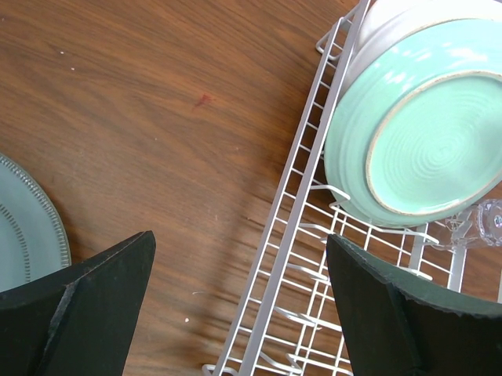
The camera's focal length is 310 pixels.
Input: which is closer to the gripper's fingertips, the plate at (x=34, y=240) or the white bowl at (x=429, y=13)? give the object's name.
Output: the plate
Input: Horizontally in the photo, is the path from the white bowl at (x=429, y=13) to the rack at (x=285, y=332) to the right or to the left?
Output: left
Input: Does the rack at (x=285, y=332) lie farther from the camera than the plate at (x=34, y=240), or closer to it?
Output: farther
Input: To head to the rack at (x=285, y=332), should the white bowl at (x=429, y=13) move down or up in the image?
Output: down
